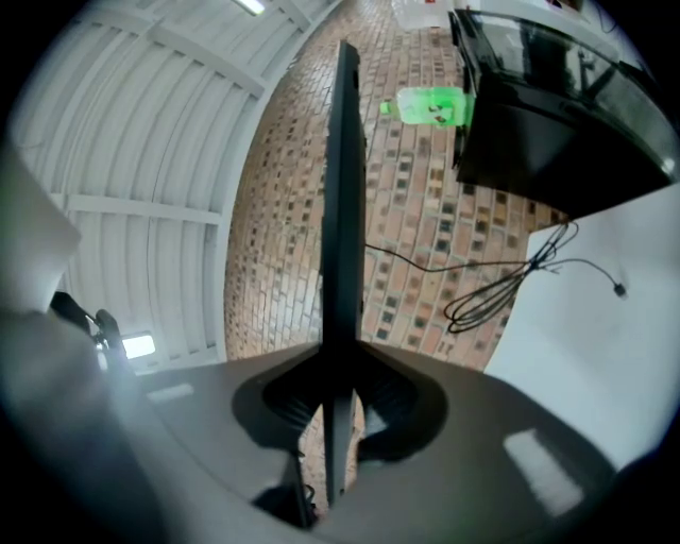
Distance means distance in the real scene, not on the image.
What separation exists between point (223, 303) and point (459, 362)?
66.41 inches

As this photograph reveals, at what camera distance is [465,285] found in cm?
46.3

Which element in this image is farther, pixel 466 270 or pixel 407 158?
pixel 407 158

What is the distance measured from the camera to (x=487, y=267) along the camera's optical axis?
0.43m

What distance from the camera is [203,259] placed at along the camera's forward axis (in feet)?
4.49

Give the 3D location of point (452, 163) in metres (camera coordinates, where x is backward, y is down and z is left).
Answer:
(-0.464, -0.379, -0.406)

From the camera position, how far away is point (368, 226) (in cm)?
62.3

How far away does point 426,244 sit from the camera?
52.4 centimetres

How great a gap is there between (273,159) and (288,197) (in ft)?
1.19

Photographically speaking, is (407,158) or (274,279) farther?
(274,279)

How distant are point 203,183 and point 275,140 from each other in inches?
38.69

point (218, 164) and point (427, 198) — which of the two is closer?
point (427, 198)

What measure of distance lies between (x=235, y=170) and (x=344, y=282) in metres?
1.68

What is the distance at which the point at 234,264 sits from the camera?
1.11 m

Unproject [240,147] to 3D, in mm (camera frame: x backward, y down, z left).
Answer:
(-1155, -1114, 948)

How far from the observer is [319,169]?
73.1cm

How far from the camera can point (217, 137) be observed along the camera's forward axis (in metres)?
1.15
